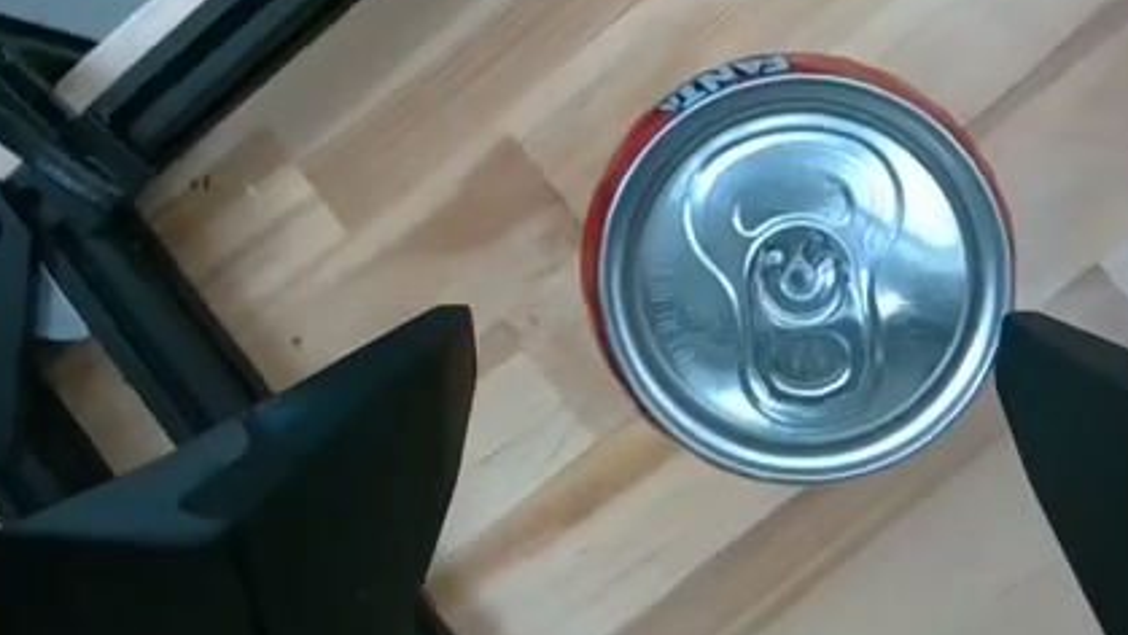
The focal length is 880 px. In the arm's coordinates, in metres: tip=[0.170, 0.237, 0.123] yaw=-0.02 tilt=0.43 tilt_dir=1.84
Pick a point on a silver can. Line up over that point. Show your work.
Silver can: pixel (798, 267)
Going straight down, the gripper lands at: (742, 340)
Error right in the picture ≈ 0.008 m
Error up in the picture ≈ 0.010 m
Picture right, in the arm's axes = (cos(yaw), sin(yaw)) = (cos(-0.02), sin(-0.02)) = (1.000, -0.020)
Picture up, in the arm's axes = (-sin(yaw), cos(yaw)) = (0.020, 1.000)
Move = error right × picture right + error up × picture up = 0.008 × (1.000, -0.020) + 0.010 × (0.020, 1.000) = (0.008, 0.010) m
Target = tip + move = (0.170, 0.237) + (0.008, 0.010) = (0.178, 0.247) m
Length of the move = √(0.008² + 0.010²) = 0.013 m
Already lined up (within 0.02 m)? 0.013 < 0.02, so yes
